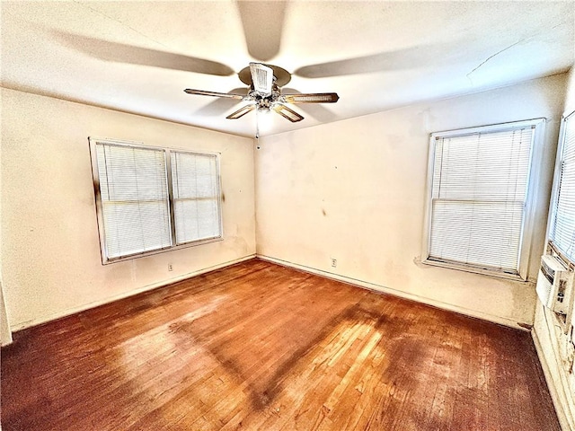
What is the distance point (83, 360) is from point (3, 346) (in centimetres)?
95

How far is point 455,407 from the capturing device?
1564mm

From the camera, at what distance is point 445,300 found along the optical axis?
2820mm

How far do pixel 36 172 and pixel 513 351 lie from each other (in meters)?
5.23

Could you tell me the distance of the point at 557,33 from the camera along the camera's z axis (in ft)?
4.98

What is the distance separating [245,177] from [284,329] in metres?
3.18

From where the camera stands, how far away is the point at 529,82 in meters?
2.19

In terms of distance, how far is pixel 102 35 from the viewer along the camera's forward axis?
152 centimetres

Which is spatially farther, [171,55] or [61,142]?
[61,142]

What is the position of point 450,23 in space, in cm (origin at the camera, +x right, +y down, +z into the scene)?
(104, -123, 143)

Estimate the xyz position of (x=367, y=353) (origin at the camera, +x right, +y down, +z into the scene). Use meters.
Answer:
(0.75, 1.29, 2.09)

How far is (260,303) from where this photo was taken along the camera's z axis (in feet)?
9.98

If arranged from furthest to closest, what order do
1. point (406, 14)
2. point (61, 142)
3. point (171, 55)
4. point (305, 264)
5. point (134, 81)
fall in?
point (305, 264) > point (61, 142) > point (134, 81) > point (171, 55) > point (406, 14)

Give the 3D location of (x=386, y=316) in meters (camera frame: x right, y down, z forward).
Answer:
(1.20, 1.22, 2.69)

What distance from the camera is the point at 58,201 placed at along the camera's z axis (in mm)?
2645

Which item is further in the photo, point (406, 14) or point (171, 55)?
point (171, 55)

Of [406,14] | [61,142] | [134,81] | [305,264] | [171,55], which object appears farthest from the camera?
[305,264]

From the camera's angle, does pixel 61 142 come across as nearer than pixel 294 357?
No

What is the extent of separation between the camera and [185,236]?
3.85 m

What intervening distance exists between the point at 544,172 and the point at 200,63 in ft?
11.0

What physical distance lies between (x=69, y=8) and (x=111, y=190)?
2.22 metres

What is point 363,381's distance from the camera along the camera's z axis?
5.83 ft

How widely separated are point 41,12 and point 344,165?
3262 mm
